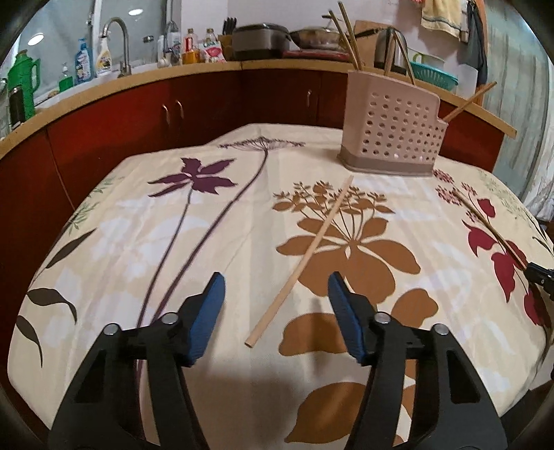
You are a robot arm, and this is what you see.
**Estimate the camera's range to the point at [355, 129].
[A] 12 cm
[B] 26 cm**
B

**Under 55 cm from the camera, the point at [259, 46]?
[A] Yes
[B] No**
B

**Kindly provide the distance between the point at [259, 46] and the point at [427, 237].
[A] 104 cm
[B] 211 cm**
A

